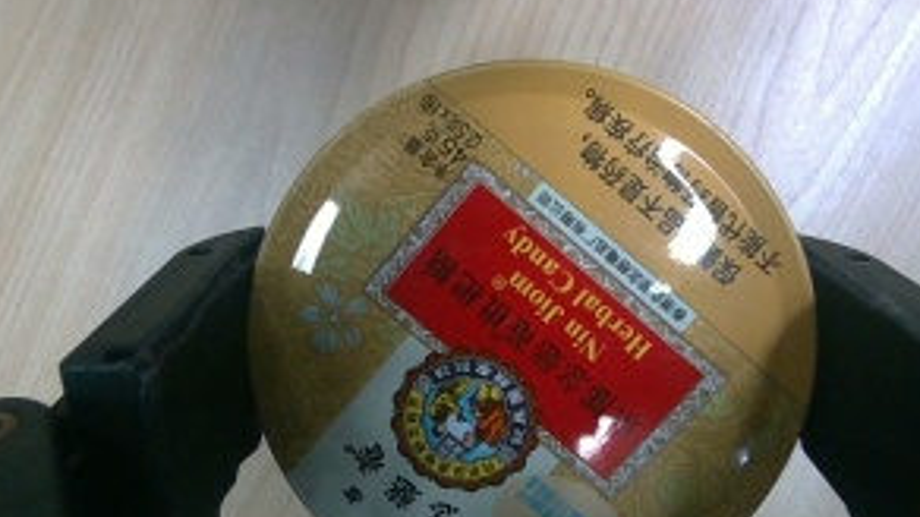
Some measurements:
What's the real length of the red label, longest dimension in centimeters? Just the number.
3.5
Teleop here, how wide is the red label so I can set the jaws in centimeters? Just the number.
1.4
